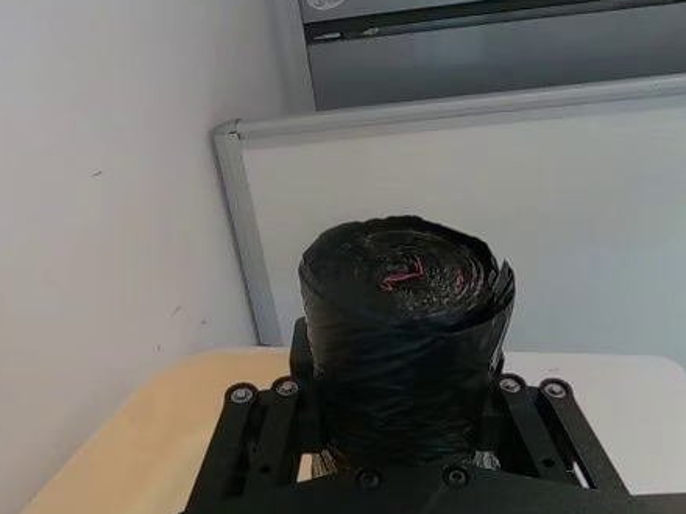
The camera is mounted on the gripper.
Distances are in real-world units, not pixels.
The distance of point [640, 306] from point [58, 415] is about 64.9 centimetres.
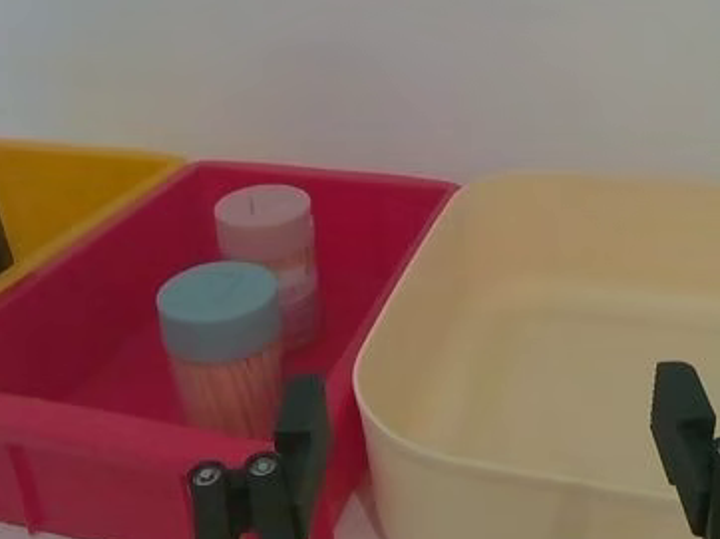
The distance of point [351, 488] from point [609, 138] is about 28.5 centimetres.
